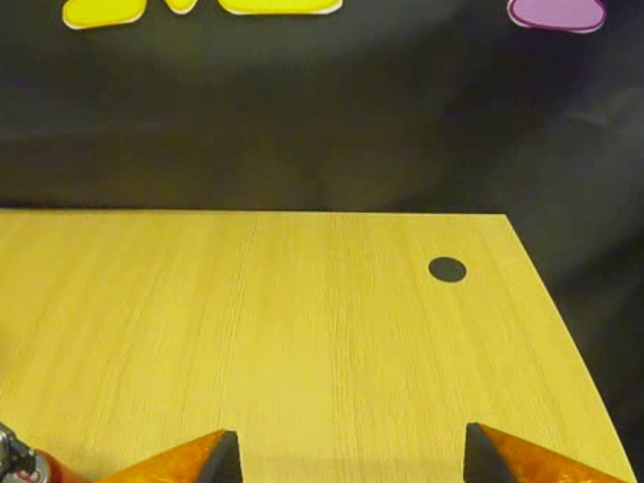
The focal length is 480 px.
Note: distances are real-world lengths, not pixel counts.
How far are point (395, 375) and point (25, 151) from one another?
625 millimetres

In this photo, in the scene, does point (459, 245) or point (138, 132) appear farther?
point (459, 245)

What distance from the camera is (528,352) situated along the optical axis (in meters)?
0.501

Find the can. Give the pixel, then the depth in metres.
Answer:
[31, 476], 0.254 metres

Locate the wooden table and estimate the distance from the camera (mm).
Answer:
[236,331], 520 mm

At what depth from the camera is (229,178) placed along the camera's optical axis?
64.6 centimetres

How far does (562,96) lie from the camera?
55.4 cm

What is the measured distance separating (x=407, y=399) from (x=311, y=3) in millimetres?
513

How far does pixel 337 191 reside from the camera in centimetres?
66.9

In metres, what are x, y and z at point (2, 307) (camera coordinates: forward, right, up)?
(0.512, -0.432, -0.103)

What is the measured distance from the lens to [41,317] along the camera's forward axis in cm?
50.8

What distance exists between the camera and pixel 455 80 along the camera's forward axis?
54.8cm

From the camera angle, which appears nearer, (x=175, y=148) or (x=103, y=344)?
(x=103, y=344)

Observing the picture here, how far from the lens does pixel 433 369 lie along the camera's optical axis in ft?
1.590

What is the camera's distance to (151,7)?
1.535ft

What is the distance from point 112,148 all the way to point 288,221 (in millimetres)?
289

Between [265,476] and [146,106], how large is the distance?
514 millimetres

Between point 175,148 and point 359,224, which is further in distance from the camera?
point 359,224

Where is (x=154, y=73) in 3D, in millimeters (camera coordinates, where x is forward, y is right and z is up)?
(527, -216, 239)
